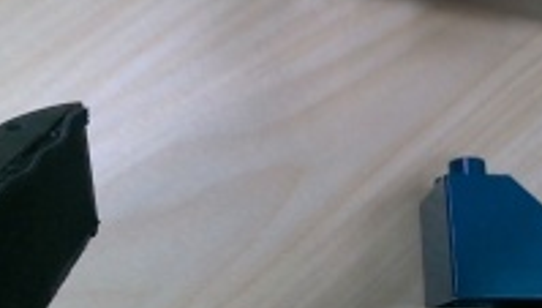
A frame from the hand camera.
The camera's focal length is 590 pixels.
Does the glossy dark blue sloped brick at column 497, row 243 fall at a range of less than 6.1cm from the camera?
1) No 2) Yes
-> 1) No
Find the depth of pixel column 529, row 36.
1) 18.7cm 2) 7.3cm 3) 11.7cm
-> 1) 18.7cm
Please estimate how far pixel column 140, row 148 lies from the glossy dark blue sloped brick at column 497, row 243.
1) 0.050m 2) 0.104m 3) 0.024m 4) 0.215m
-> 2) 0.104m
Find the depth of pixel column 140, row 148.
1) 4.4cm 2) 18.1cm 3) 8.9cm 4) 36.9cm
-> 2) 18.1cm
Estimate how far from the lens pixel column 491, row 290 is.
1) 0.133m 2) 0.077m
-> 1) 0.133m
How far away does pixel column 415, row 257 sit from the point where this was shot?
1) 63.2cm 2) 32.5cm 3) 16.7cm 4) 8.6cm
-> 3) 16.7cm
